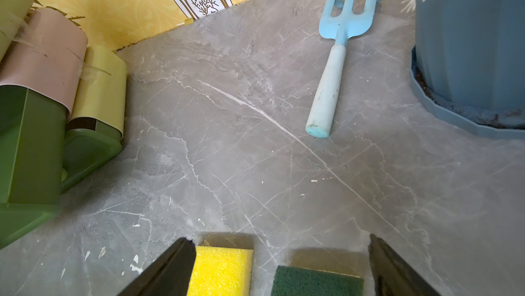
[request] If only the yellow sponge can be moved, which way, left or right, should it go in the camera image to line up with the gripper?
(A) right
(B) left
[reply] A
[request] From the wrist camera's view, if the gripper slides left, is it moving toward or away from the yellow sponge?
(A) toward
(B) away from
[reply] A
